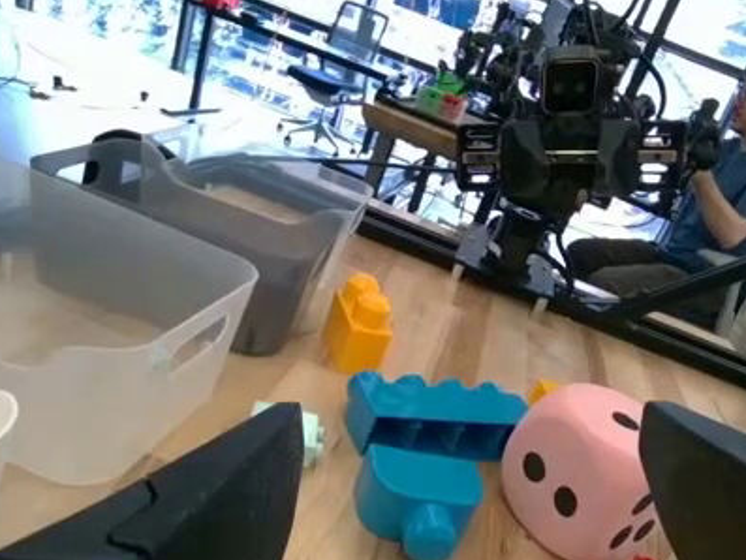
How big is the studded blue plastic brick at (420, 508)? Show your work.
Real size ≈ 6.2 cm
Opposite edges: (355, 497), (470, 517)
Size in the image = √((470 − 355)² + (517 − 497)²) = 117 px
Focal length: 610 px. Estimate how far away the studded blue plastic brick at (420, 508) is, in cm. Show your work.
Depth = focal length × real size ÷ size in the image = 610 × 6.2 ÷ 117 = 32.3 cm
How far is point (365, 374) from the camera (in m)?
0.396
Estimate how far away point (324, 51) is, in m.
4.061
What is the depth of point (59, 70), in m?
4.142
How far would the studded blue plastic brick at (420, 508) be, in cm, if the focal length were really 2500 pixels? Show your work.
Depth = focal length × real size ÷ size in the image = 2500 × 6.2 ÷ 117 = 132.5 cm
